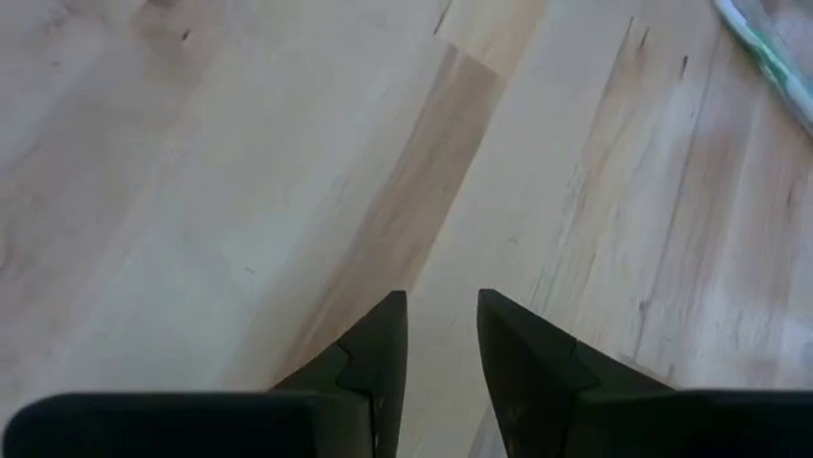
Q1. What two moves in the plane normal to the approach direction would put the TCP in line with the plastic-wrapped green toothbrush? Measure in meters. Just the number. Positive means right and up.
A1. 0.19, 0.07

Q2. For this image, determine the depth of the plastic-wrapped green toothbrush. Measure in meters. Just the number.
A2. 0.22

